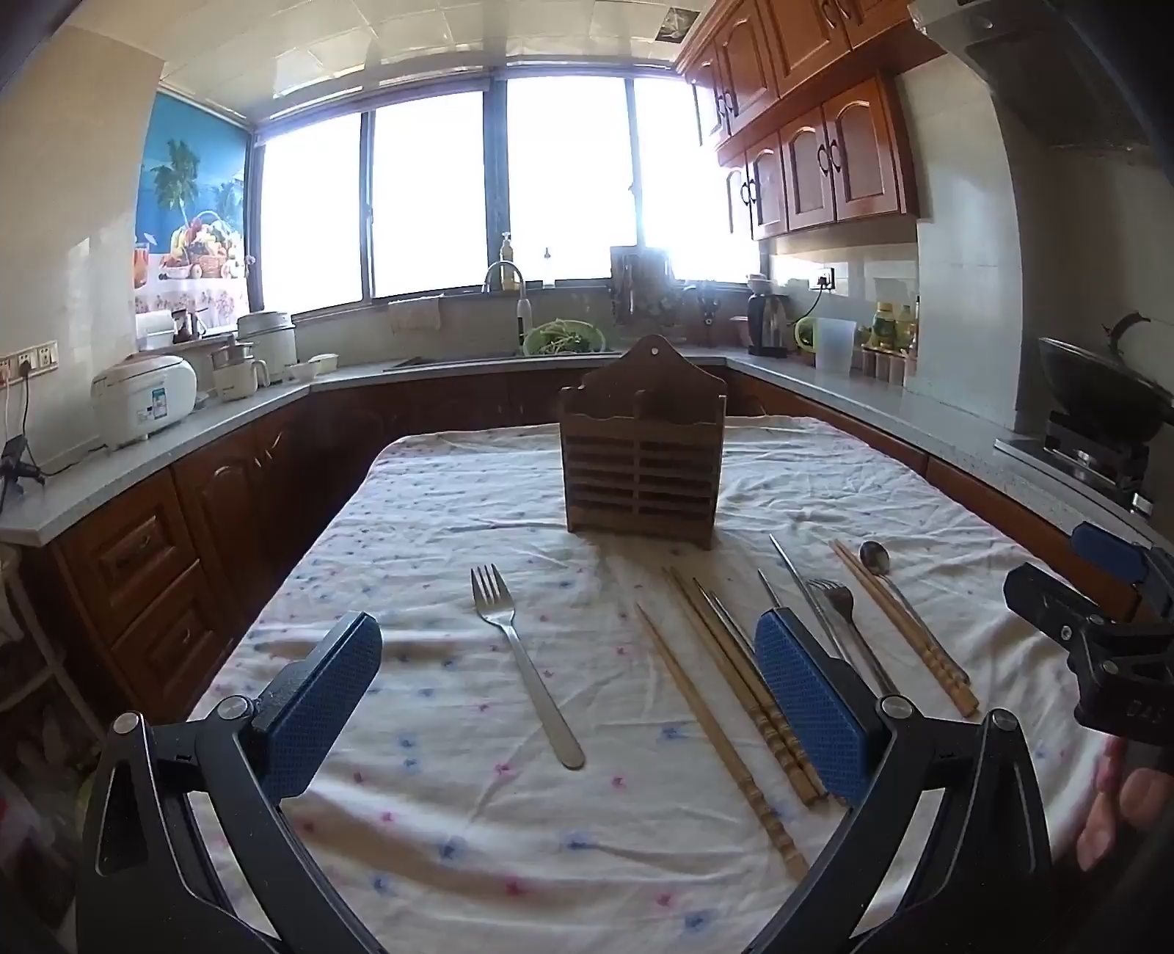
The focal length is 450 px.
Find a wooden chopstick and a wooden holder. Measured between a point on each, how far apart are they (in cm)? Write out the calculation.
Wooden chopstick: at (723, 746), depth ~ 20.2 cm
Wooden holder: at (642, 425), depth ~ 38.3 cm
Offset across the image ~ 19.0 cm
Depth offset = 38.3 - 20.2 = 18.1 cm
Straight-line distance = sqrt(offset across the image**2 + depth offset**2) = sqrt(19.0**2 + 18.1**2) = 26.2 cm
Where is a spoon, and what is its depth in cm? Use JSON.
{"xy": [874, 558], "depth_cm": 33.6}
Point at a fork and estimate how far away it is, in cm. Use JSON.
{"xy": [491, 594], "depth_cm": 34.2}
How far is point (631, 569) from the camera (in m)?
0.38
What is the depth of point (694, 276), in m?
1.96
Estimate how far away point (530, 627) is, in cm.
31.0
